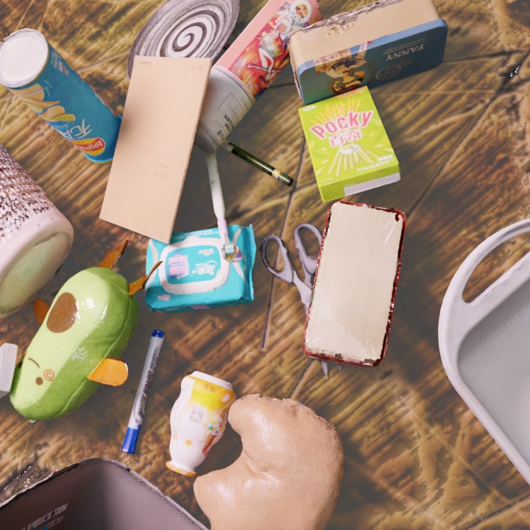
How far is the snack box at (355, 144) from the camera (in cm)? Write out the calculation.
Edges: (332, 96), (363, 191)
Real size ≈ 11.1 cm
Size in the image = √((363 − 332)² + (191 − 96)²) = 100 px
Focal length ≈ 680 px
Distance = focal length × real size / size in the image = 680 × 11.1 / 100 = 75.5 cm
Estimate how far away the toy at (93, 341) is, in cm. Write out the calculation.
Edges: (116, 247), (67, 413)
Real size ≈ 20.1 cm
Size in the image = √((116 − 67)² + (413 − 247)²) = 173 px
Distance = focal length × real size / size in the image = 680 × 20.1 / 173 = 79.0 cm
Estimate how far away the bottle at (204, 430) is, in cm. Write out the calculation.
Edges: (212, 376), (178, 473)
Real size ≈ 11.3 cm
Size in the image = √((212 − 178)² + (473 − 376)²) = 103 px
Distance = focal length × real size / size in the image = 680 × 11.3 / 103 = 74.6 cm
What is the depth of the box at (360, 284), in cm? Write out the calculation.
Edges: (369, 204), (341, 363)
Real size ≈ 17.1 cm
Size in the image = √((369 − 341)² + (363 − 204)²) = 161 px
Distance = focal length × real size / size in the image = 680 × 17.1 / 161 = 72.2 cm
